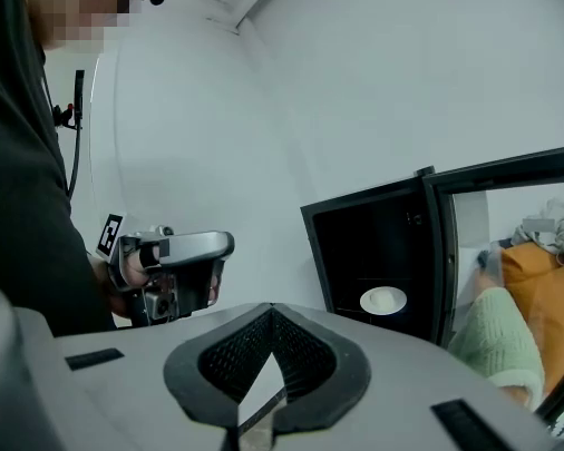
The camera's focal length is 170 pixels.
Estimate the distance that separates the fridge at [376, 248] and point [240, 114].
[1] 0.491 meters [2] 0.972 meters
[2]
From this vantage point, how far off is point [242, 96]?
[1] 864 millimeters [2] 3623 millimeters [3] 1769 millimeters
[1]
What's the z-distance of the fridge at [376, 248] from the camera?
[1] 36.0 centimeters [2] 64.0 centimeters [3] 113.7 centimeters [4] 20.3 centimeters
[2]
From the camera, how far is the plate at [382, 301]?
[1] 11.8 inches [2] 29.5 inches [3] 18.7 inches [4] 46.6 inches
[3]
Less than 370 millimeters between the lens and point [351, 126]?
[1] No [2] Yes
[1]
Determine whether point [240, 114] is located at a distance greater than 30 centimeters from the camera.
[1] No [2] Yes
[2]
